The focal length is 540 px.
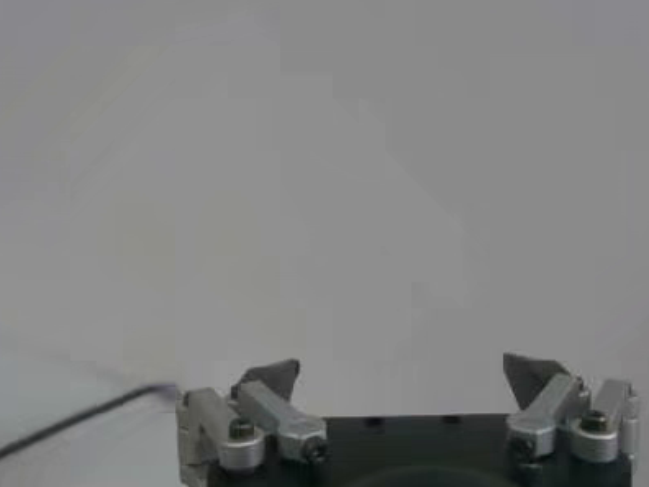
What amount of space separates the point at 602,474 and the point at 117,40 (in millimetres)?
463

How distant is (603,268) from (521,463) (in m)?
0.299

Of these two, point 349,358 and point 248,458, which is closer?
point 248,458

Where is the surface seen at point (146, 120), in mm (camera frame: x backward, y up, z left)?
(-470, 102, 146)

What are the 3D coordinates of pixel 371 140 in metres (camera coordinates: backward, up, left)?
(-0.408, 0.078, -0.036)

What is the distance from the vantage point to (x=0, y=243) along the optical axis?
1.707 feet

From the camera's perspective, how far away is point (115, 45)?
18.15 inches

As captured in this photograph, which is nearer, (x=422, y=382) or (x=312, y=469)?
(x=312, y=469)

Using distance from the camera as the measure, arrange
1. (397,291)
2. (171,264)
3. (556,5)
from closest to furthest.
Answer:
(556,5) → (397,291) → (171,264)

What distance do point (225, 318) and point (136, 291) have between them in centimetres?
8.3

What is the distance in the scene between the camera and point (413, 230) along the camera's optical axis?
415mm

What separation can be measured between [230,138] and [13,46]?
0.205 m

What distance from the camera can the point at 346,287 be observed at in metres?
0.447

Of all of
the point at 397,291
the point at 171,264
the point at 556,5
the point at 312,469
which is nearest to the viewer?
the point at 312,469

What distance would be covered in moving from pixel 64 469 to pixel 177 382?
0.120 metres

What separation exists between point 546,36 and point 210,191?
288mm

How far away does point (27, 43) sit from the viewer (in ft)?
1.586

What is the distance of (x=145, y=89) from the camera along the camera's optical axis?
463mm

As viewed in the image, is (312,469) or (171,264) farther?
(171,264)

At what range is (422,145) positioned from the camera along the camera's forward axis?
1.300 feet

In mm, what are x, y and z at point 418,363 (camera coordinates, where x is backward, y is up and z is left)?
(-442, -99, -79)

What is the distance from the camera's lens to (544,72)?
1.209 ft

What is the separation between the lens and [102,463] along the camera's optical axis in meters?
0.422
